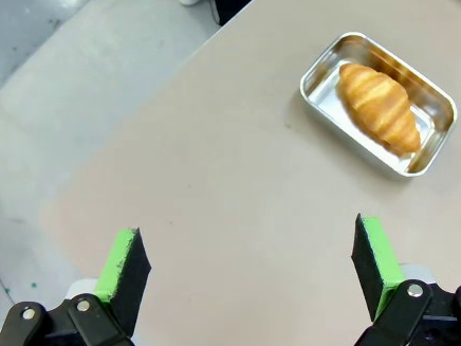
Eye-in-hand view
Prompt: Can you estimate how long the croissant at pixel (375, 98) is?
A) 10 inches B) 6 inches C) 18 inches
Response: B

